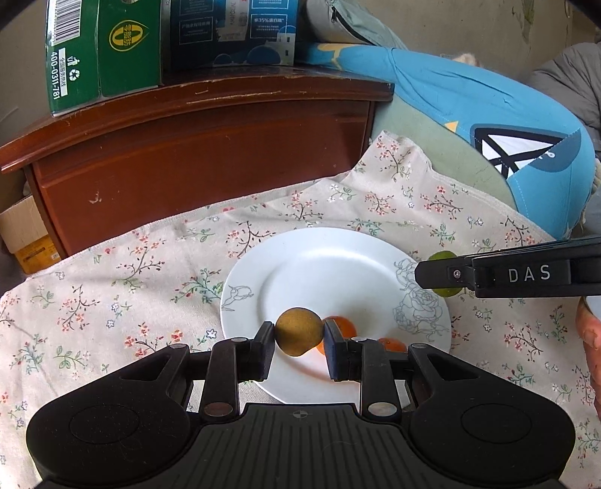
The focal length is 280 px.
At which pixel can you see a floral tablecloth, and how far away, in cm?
(131, 270), 25.5 cm

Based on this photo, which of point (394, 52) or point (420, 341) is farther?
point (394, 52)

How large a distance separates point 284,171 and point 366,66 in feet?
0.74

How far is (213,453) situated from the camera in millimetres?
45

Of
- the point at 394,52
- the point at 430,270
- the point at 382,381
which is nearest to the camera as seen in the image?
the point at 382,381

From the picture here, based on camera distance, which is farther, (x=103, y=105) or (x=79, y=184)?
(x=79, y=184)

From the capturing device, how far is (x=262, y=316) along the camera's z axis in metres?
0.23

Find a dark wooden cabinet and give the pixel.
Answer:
[206, 151]

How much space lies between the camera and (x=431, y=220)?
358 mm

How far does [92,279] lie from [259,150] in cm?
24.0

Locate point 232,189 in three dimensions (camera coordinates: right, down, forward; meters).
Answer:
(-0.084, -0.087, 0.330)

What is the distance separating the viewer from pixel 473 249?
315 millimetres

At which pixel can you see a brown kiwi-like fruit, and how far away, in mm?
(298, 333), 140 mm

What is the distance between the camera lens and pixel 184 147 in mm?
259

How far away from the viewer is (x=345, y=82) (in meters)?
0.29

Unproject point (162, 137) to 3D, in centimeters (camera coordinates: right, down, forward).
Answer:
(-13.8, -12.2, 23.6)

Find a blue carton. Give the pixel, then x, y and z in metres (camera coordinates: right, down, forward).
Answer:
[233,33], at (-0.119, -0.398, 0.364)

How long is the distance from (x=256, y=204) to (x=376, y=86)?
0.23 meters

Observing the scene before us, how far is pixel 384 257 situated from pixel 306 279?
0.295 ft

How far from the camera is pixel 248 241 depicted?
295 millimetres

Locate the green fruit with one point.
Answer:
[442,257]

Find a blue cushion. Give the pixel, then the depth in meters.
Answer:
(488, 124), 0.239 meters

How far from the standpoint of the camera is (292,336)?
0.14m
